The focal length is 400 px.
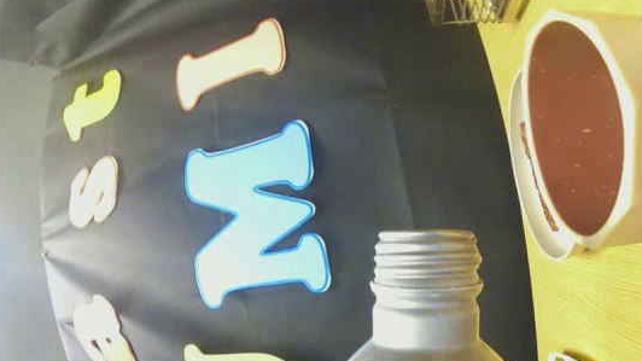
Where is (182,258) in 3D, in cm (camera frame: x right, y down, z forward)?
(-29.8, 16.8, 79.4)

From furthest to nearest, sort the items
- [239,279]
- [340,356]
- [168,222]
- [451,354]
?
[168,222], [239,279], [340,356], [451,354]

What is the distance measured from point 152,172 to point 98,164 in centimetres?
25.3

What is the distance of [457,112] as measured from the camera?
64.5cm

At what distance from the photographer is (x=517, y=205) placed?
0.579 meters

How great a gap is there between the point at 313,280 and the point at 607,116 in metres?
0.602

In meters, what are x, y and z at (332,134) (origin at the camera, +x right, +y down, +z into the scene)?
(0.017, -0.095, 0.715)

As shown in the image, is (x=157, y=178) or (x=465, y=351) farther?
(x=157, y=178)

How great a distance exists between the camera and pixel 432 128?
0.653m

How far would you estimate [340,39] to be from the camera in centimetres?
75.8

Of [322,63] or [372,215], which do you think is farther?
[322,63]

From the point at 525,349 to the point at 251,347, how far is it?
0.513m

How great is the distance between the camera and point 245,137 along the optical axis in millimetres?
786

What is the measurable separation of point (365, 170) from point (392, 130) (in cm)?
9.2

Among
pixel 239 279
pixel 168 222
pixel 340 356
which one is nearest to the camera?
pixel 340 356

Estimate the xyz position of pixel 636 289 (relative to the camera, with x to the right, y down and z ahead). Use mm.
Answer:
(232, 79, 215)

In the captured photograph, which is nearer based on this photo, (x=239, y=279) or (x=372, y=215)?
(x=372, y=215)

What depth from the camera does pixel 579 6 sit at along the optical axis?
10.58 inches

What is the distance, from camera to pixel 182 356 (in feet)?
2.506

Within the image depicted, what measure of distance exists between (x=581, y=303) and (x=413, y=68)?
53.9 cm

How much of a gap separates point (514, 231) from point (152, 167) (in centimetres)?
77.7

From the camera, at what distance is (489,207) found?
1.948 ft

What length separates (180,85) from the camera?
898mm
